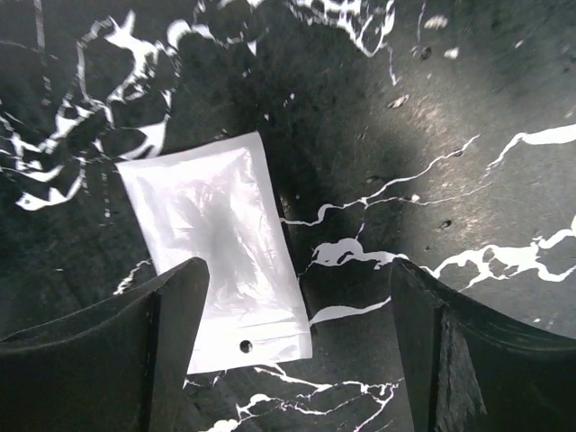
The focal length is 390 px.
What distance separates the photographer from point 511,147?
0.452 ft

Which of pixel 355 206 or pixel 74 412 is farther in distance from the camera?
pixel 355 206

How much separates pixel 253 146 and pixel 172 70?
0.041 m

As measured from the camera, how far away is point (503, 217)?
145mm

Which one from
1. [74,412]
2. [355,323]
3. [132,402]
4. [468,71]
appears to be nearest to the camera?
[74,412]

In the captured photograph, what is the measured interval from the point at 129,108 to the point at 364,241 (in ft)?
0.352

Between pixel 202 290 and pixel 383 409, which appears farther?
pixel 383 409

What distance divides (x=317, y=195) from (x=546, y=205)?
0.088 metres

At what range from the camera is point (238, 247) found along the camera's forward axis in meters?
0.165

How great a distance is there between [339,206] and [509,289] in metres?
0.078

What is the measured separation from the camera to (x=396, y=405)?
0.178m

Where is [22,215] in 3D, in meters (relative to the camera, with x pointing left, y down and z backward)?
(0.117, 0.000, -0.179)

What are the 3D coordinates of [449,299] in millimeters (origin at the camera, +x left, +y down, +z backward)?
(-41, 21, -95)

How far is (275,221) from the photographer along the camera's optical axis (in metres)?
0.159

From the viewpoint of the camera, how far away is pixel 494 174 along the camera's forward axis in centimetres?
14.1

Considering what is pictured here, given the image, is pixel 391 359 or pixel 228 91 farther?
pixel 391 359

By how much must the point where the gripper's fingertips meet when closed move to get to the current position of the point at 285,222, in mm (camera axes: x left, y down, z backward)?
(4, -16, -12)

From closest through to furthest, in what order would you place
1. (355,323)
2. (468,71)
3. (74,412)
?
1. (74,412)
2. (468,71)
3. (355,323)

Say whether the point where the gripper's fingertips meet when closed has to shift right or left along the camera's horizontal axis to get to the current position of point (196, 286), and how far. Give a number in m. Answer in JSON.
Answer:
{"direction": "left", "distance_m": 0.035}

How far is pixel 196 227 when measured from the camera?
16.4 cm

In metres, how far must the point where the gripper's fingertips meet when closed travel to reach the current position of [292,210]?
0.023

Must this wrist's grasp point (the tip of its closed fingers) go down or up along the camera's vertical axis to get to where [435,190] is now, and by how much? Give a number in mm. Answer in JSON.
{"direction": "up", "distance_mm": 29}

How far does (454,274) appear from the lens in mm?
155

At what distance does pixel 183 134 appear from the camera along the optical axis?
157mm

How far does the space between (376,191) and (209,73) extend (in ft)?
0.254

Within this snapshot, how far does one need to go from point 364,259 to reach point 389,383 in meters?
0.063

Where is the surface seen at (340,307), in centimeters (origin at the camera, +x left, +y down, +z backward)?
(-2.3, 4.0, -16.8)
